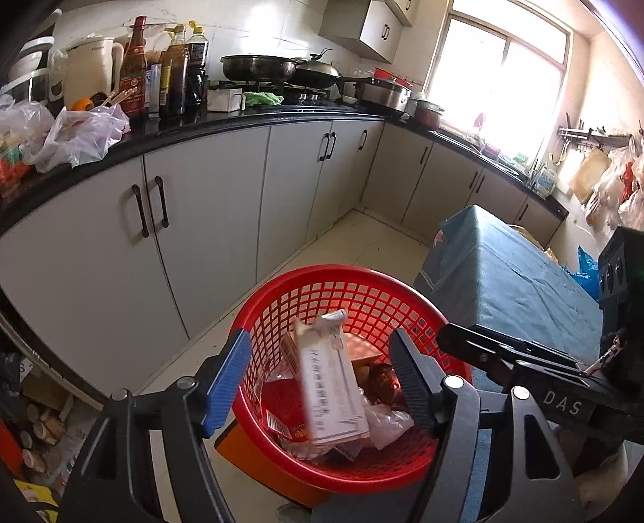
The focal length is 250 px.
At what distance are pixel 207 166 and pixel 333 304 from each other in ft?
1.558

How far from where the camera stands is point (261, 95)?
609mm

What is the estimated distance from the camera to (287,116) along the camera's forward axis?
0.656 meters

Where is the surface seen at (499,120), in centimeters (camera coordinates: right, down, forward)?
(150.0, -122.7, 138.1)

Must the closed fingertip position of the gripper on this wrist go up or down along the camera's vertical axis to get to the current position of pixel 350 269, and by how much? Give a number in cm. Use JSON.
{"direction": "up", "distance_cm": 3.3}

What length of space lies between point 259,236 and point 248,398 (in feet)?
2.663

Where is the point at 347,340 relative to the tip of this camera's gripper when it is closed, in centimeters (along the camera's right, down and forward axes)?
(3.1, 4.7, 13.6)

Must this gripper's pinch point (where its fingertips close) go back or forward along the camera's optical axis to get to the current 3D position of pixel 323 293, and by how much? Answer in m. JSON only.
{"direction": "forward", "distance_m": 0.132}

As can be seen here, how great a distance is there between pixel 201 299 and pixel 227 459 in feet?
2.061

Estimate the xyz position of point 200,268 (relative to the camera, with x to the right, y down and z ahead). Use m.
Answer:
(-0.362, 0.003, 0.686)

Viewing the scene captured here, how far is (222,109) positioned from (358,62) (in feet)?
6.077

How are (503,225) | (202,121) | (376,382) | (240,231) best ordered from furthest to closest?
(240,231), (503,225), (202,121), (376,382)

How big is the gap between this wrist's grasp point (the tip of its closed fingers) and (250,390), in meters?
0.082

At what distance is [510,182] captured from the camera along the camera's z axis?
118.1cm

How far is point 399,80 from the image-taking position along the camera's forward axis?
1.345 metres

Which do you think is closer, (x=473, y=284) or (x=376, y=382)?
(x=376, y=382)

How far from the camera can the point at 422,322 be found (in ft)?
0.778

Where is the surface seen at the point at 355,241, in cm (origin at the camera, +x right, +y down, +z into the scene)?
(22.8, -17.1, 158.1)

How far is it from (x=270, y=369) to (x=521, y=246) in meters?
0.619

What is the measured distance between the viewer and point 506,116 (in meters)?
1.322

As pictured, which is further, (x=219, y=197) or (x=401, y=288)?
(x=219, y=197)

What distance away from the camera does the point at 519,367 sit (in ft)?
0.251

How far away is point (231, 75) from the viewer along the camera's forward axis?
2.197 feet

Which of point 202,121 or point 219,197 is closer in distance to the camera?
point 202,121

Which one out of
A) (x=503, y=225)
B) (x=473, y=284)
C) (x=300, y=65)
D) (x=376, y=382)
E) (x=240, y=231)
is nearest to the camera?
(x=376, y=382)

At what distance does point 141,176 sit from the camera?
1.222ft

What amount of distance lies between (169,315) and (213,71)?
995 millimetres
